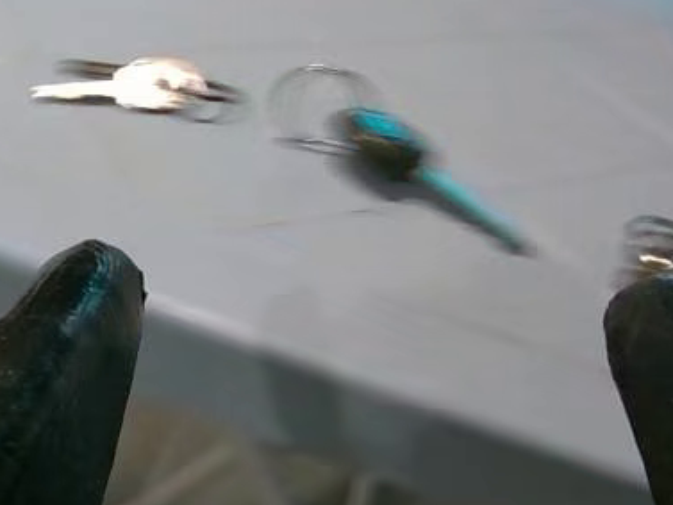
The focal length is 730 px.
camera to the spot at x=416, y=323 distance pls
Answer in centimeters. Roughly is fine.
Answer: approximately 22 cm
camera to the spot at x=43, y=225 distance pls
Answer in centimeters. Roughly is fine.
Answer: approximately 22 cm
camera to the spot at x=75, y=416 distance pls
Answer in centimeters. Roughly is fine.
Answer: approximately 7 cm
